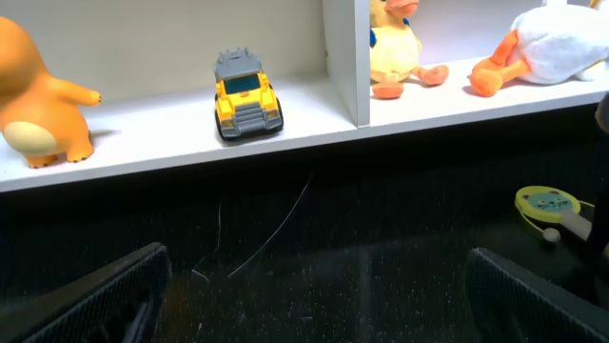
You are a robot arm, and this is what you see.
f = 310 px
Input: Which direction, left or right, in the image should the yellow duck be carried to place it onto the yellow truck?
Output: left
Input: Sorting the yellow truck and the yellow duck by pixel row counted from the top, smallest first, which ends up first in the list: the yellow duck or the yellow truck?
Output: the yellow duck
Input: Suppose the image is mirrored top-to-bottom; is the yellow duck then positioned lower in it than the yellow truck?
Output: yes
Input: In a copy of this image mirrored top-to-bottom, is the yellow truck to the left or right of the orange toy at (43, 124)?
Output: right
Input: If you cut the picture in two and binned the half without the orange toy, which half, right or left, did you bin?
Output: right
